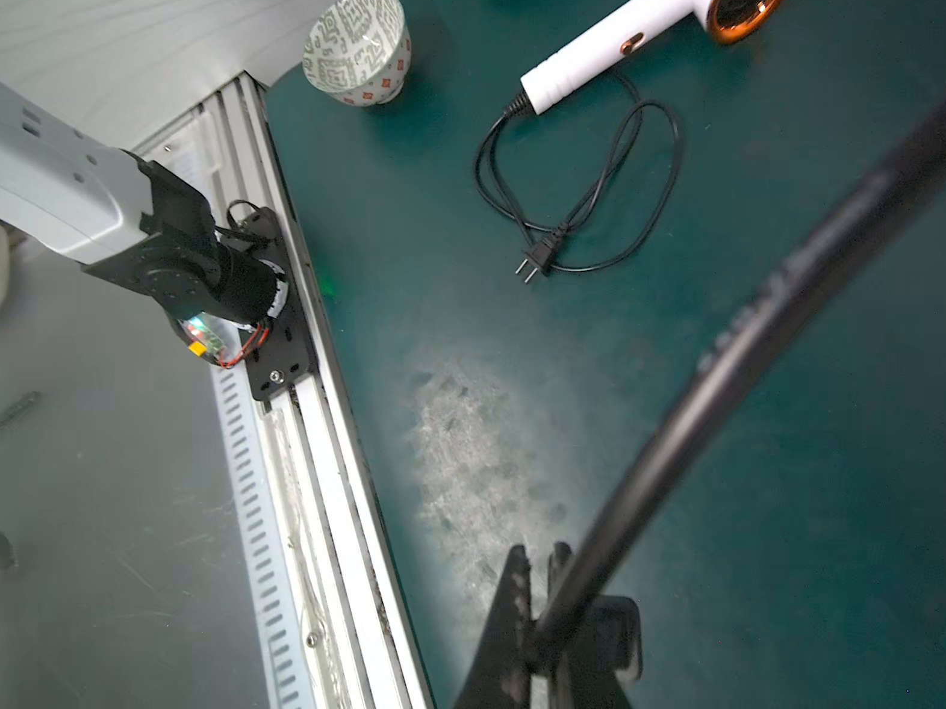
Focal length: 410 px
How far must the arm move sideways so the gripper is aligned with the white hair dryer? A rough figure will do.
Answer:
Right 4 cm
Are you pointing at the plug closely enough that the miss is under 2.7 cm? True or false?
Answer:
True
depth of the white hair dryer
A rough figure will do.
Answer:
38 cm
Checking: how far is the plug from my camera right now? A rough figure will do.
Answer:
36 cm
